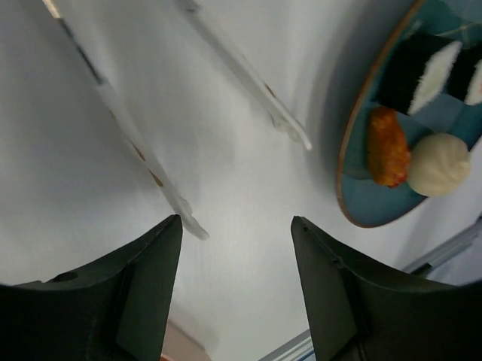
Does a rightward nudge carry the dark teal plate @ (370, 204) away from the centre or toward the centre of the image? Answer: away from the centre
Someone facing the camera is told to glance toward the round bun. With 12 o'clock straight ahead, should they glance nearer 9 o'clock or 3 o'clock? Answer: 9 o'clock
